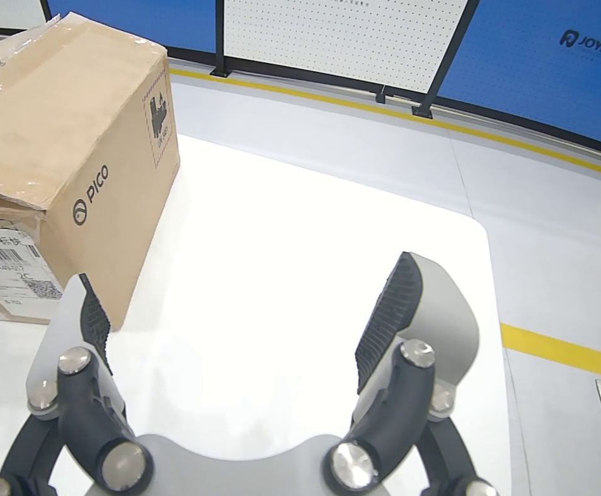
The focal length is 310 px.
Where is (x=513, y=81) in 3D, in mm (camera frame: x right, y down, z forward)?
(1282, -991, 1953)

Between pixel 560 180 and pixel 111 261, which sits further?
pixel 560 180

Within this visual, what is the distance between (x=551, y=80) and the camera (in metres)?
1.911

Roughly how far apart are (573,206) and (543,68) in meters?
0.846

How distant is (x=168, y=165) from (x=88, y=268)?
210 millimetres

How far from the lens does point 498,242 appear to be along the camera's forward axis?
1422 mm

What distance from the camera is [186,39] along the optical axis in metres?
2.065

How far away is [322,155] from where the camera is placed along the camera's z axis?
162.8cm

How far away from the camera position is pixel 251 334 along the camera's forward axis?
1.043 ft

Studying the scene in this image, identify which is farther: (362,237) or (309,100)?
(309,100)

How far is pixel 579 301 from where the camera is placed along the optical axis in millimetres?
1265

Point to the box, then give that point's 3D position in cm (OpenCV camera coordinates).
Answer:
(21, 162), at (-19.1, -5.7, 18.2)

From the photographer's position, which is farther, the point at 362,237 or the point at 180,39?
the point at 180,39

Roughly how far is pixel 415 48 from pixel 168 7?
5.409 feet

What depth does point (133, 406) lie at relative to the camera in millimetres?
255

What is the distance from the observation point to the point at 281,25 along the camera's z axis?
1935mm

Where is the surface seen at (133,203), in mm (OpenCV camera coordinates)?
(-173, -42, 298)

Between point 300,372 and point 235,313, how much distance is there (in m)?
0.090
